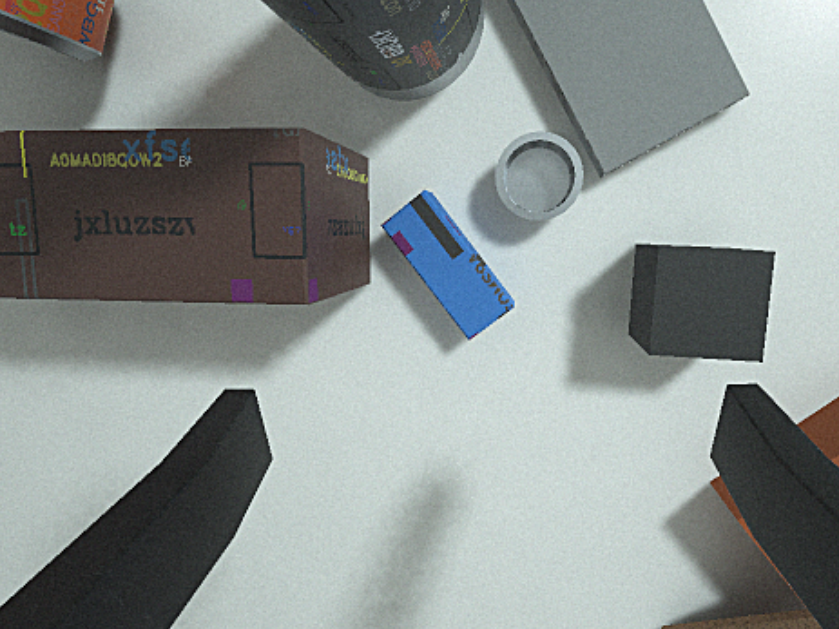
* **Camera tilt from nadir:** 15°
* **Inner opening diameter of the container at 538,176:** 1.0 inches
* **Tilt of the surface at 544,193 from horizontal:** 0°
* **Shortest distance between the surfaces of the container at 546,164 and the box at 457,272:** 0.8 inches
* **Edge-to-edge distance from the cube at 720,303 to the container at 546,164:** 1.1 inches
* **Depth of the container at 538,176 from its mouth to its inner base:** 0.5 inches
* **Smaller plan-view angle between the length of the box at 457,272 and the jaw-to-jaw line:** 53°
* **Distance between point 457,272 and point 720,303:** 3.4 inches
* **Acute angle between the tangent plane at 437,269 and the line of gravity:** 90°
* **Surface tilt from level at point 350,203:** 90°
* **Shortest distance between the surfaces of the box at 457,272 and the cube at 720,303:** 1.7 inches
